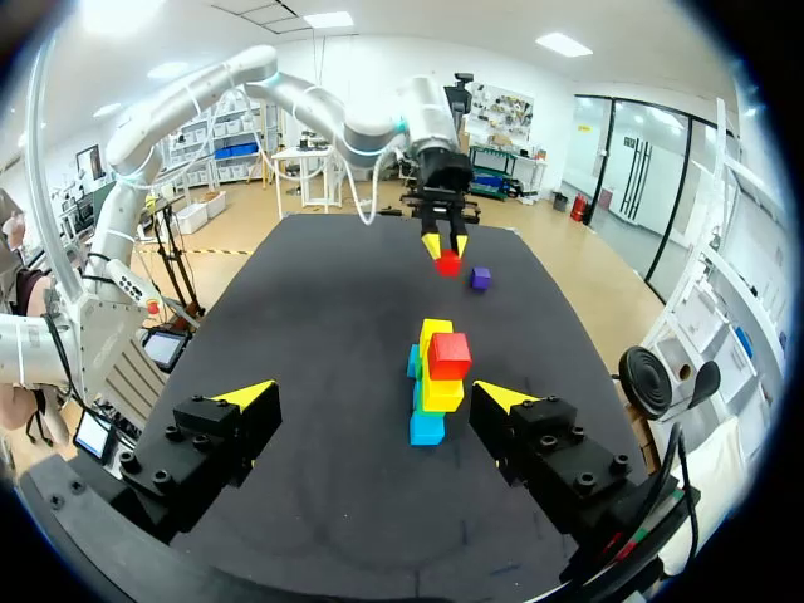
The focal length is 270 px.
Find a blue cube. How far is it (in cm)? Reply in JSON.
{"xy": [425, 423], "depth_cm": 24.0}
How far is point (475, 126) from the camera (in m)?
3.625
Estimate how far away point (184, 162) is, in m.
2.134
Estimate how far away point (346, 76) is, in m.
3.086
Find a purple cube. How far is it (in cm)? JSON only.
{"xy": [481, 275], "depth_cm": 46.7}
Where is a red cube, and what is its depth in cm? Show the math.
Location: (447, 352)
Edge pixels: (449, 333), (449, 380)
Span in the image = 380 - 333 = 47 px
Physical span ≈ 3.9 cm
Distance = focal length × physical span / span in the image = 270 × 3.9 / 47 = 22.4 cm
